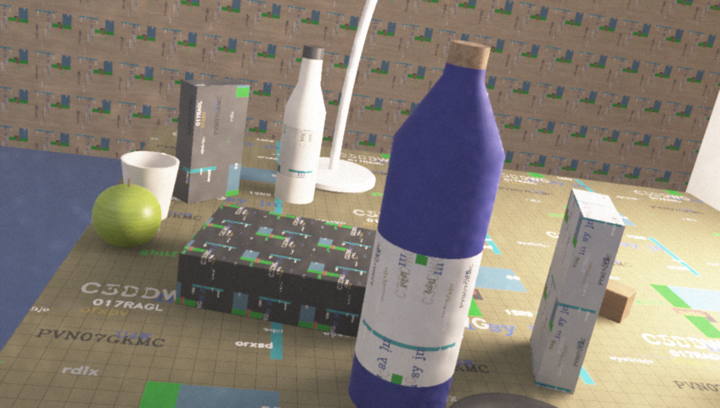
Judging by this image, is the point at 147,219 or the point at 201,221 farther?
the point at 201,221

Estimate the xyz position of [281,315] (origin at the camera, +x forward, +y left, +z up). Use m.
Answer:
(0.696, 0.079, -0.113)

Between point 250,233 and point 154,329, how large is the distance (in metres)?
0.156

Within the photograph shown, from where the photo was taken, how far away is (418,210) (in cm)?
51.4

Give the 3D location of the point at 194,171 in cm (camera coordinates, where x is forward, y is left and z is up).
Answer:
(95.3, 23.0, 4.5)

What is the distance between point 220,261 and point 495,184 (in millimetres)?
298

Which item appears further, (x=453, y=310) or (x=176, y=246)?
(x=176, y=246)

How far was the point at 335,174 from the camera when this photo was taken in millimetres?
1148

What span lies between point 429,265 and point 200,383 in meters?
0.224

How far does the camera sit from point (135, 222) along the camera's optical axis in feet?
2.534

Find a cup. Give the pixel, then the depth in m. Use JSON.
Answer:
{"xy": [152, 177], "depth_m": 0.858}

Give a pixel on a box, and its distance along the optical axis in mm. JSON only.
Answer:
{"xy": [574, 289], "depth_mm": 629}

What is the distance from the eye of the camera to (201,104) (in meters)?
0.925

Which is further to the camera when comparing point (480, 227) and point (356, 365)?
point (356, 365)

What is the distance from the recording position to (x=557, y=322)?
0.642m

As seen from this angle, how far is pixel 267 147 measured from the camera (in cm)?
130.2

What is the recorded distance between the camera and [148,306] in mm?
689

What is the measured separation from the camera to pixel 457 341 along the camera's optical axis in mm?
566

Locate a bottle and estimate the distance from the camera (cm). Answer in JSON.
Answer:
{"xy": [302, 133], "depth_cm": 100.1}

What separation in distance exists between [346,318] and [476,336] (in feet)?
0.492
